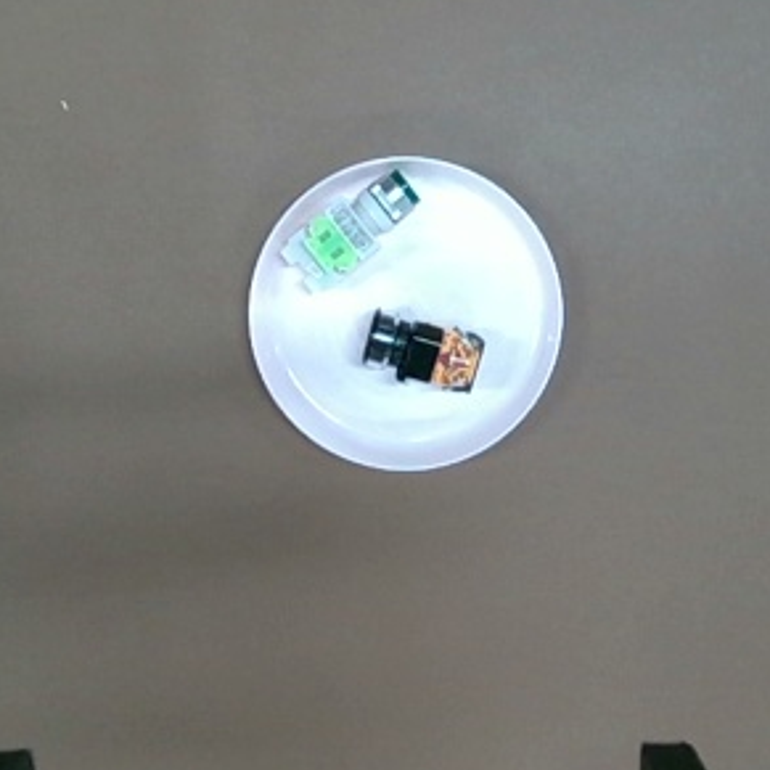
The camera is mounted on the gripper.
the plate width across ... 18.6 centimetres
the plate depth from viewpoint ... 61.3 centimetres
